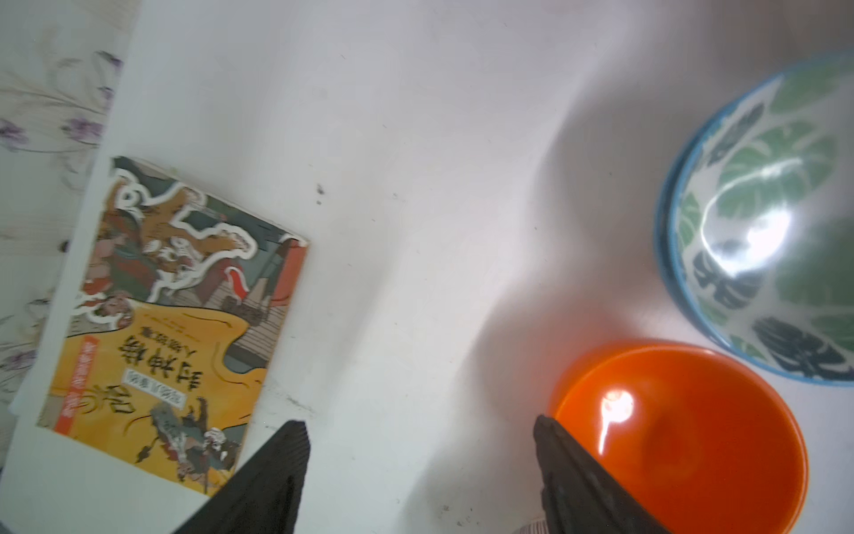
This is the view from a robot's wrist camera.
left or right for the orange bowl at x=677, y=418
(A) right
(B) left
A

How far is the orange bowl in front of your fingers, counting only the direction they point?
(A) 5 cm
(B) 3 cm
A

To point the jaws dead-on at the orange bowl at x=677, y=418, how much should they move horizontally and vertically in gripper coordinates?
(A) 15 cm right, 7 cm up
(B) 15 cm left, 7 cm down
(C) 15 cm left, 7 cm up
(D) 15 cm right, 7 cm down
D

